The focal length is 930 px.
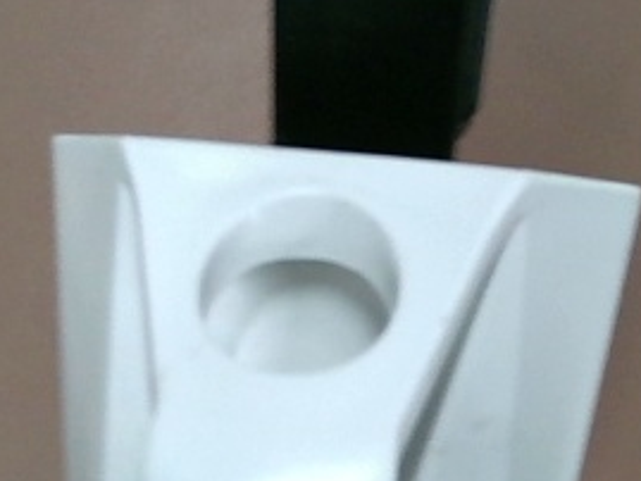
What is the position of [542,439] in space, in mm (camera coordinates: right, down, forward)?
(30, 27, 121)

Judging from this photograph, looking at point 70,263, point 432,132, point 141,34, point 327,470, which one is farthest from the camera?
point 141,34

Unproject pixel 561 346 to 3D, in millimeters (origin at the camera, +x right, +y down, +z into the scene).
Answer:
(32, 14, 119)

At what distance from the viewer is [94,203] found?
12.0 cm

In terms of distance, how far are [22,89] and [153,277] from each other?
0.479m

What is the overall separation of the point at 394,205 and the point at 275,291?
1.8 centimetres

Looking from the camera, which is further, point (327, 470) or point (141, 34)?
point (141, 34)

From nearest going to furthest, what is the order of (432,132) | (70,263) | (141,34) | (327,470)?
1. (327,470)
2. (70,263)
3. (432,132)
4. (141,34)

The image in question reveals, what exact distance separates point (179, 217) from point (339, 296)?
0.071 ft

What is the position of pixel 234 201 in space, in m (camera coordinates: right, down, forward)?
(-0.010, -0.005, 0.114)

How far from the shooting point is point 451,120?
0.167m

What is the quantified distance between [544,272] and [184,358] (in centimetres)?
4.6

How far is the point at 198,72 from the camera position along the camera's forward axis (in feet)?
1.840

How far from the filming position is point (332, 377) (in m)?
0.104

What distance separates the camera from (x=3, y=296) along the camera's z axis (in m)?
0.539

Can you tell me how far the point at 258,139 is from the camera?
0.558 m

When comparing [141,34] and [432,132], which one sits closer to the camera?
[432,132]

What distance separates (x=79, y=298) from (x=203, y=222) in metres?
0.021

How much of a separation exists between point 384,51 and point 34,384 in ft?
1.398

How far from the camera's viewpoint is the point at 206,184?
0.376 ft

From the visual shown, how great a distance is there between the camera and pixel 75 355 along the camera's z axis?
0.121 metres

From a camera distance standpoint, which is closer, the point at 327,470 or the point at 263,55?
the point at 327,470

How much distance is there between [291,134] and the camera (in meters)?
0.174
